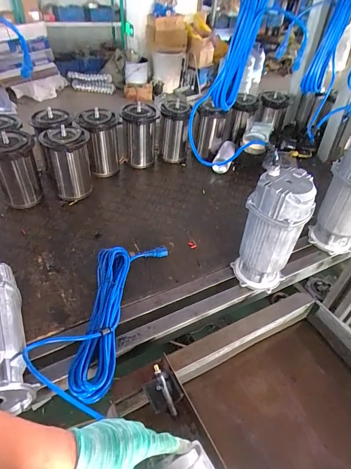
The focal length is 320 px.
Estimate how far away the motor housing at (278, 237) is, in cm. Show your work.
Edge pixels: (297, 167), (241, 286)
Real span ≈ 31.5 cm
Span in pixels = √((297 − 241)² + (286 − 167)²) = 132 px
Distance = focal length × real span ÷ span in pixels = 320 × 31.5 ÷ 132 = 76.4 cm
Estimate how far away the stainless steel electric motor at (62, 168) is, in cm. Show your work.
Edge pixels: (60, 125), (80, 200)
Real span ≈ 24.6 cm
Span in pixels = √((80 − 60)² + (200 − 125)²) = 78 px
Distance = focal length × real span ÷ span in pixels = 320 × 24.6 ÷ 78 = 100.9 cm
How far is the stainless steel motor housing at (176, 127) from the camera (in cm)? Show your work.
Edge pixels: (177, 98), (170, 163)
Real span ≈ 25.2 cm
Span in pixels = √((177 − 170)² + (163 − 98)²) = 65 px
Distance = focal length × real span ÷ span in pixels = 320 × 25.2 ÷ 65 = 124.1 cm
